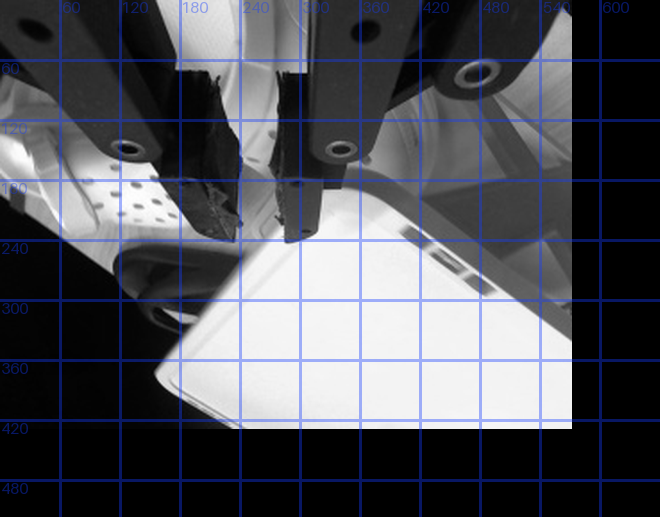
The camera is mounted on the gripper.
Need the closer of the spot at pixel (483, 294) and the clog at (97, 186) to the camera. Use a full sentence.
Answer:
Measured from the camera, the closer of the spot at pixel (483, 294) and the clog at (97, 186) is the spot at pixel (483, 294).
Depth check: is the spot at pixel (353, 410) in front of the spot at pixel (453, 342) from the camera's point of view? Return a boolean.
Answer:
false
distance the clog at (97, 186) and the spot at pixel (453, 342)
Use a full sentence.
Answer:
The vector from the clog at (97, 186) to the spot at pixel (453, 342) has a length of 29 cm.
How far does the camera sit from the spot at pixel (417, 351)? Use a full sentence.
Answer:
Measured from the camera, the spot at pixel (417, 351) is 16 cm away.
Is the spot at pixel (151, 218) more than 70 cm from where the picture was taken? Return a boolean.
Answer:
false
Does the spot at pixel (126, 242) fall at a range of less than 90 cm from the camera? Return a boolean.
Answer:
true
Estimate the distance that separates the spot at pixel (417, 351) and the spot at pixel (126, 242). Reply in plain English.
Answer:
Straight-line distance, the spot at pixel (417, 351) to the spot at pixel (126, 242): 43 cm.
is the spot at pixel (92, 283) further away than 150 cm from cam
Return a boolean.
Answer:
false
